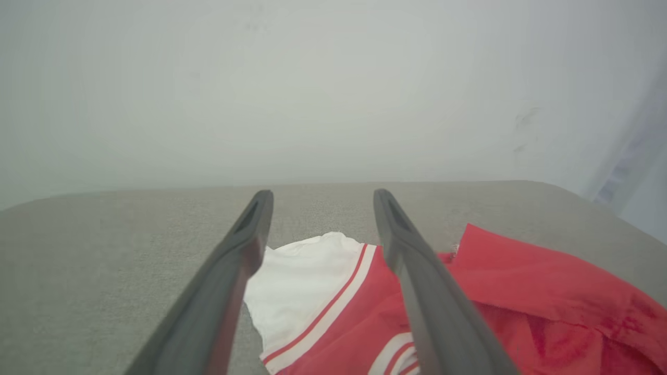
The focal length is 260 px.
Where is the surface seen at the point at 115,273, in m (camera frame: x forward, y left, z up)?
(0.254, 0.221, -0.096)

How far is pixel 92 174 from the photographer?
0.53m

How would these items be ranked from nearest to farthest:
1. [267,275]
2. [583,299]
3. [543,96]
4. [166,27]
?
[583,299] < [267,275] < [166,27] < [543,96]

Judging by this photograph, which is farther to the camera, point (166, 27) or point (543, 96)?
point (543, 96)

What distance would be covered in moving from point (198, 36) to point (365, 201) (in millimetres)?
423

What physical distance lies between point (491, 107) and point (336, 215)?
0.55 metres

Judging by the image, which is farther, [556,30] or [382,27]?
[556,30]

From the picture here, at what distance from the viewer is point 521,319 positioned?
178 mm

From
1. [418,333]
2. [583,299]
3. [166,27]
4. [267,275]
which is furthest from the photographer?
[166,27]

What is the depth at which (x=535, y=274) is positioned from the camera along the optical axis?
188 millimetres

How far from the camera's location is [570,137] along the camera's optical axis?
0.75m

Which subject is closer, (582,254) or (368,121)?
(582,254)

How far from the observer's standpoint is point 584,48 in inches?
24.34

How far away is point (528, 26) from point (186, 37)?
0.74m

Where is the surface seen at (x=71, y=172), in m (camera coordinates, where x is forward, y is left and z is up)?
(0.523, 0.558, 0.017)

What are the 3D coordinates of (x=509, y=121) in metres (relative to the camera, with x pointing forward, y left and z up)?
(0.678, -0.487, 0.161)

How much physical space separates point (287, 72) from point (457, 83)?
399 millimetres

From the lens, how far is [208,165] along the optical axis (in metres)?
0.57

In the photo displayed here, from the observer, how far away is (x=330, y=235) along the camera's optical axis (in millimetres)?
315

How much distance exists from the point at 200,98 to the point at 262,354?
1.572 ft

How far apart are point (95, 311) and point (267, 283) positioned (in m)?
0.15

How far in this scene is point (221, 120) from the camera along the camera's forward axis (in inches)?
21.00

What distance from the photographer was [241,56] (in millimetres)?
484
